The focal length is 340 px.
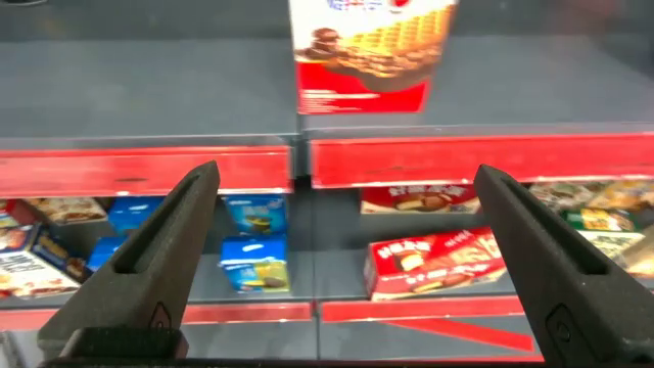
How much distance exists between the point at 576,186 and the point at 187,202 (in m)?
0.64

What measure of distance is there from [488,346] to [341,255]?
1.689ft

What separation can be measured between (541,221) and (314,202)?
1.887 feet

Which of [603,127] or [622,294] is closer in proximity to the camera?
[622,294]

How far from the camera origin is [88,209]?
0.59 m

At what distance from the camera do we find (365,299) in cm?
54.7

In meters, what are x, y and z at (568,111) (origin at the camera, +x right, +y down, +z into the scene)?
(0.183, -0.054, 0.247)

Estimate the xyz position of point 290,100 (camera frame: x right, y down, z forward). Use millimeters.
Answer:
(-27, -64, 257)

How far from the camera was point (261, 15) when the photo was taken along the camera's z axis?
32.9 centimetres

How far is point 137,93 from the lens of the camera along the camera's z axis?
264 millimetres

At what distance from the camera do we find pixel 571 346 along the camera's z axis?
72 millimetres

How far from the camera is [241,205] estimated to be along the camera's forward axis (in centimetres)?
53.3

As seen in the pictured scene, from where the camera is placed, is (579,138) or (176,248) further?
(579,138)

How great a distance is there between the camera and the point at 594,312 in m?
0.07

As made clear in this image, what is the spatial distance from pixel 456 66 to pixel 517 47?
0.07 meters

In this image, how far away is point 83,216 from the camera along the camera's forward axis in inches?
23.84

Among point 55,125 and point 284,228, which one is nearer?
point 55,125

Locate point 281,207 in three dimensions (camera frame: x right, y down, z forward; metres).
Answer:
(-0.071, 0.038, 0.536)

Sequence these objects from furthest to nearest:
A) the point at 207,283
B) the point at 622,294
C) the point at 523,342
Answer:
1. the point at 523,342
2. the point at 207,283
3. the point at 622,294

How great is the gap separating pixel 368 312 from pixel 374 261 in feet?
0.40

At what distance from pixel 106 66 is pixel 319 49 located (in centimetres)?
20.4

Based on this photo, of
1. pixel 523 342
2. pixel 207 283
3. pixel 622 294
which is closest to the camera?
pixel 622 294

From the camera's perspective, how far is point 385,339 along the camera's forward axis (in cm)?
82.0
